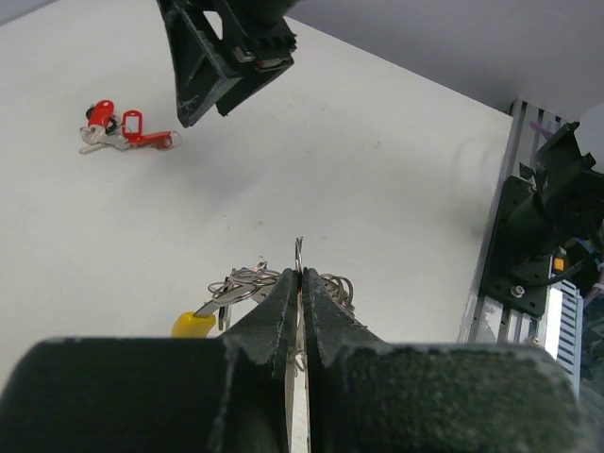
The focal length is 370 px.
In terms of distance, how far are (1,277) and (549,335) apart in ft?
1.77

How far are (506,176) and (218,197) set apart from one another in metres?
0.39

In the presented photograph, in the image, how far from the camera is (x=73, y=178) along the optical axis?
393 millimetres

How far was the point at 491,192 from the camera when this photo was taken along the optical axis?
49.0 centimetres

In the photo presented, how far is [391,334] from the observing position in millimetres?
359

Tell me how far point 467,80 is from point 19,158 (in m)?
0.67

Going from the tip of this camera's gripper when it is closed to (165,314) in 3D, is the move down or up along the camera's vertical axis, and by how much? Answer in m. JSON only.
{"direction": "down", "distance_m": 0.058}

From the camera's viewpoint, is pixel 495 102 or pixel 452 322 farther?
pixel 495 102

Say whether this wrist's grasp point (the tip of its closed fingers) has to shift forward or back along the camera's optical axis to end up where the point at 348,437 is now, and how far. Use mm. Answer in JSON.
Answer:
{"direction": "back", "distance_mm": 115}

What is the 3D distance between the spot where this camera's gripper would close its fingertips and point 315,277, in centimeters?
2.1

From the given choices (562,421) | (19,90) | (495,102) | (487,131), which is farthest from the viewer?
(495,102)

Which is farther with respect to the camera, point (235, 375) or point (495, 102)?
point (495, 102)

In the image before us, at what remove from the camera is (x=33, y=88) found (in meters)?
0.45

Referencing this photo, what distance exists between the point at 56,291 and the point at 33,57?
13.77 inches

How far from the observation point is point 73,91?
1.518 feet

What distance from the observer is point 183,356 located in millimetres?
33

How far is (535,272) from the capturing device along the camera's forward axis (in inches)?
16.53

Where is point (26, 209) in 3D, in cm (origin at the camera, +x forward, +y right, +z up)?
(36.5, -27.5, 2.1)

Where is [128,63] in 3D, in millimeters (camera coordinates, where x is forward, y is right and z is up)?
(507, -240, 231)

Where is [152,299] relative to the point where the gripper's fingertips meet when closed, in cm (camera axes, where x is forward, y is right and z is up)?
(18.9, -13.8, -4.6)

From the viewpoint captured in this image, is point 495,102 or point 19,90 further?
point 495,102

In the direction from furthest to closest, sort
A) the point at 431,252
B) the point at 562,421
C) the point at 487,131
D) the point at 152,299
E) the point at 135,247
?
the point at 487,131, the point at 431,252, the point at 135,247, the point at 152,299, the point at 562,421

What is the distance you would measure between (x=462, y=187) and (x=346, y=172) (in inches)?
6.22

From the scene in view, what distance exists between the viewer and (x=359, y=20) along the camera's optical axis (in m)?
0.65

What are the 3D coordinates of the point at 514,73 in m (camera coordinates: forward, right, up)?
(0.603, 0.350, 0.259)

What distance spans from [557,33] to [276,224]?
1.680 feet

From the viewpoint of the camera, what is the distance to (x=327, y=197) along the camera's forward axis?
0.44m
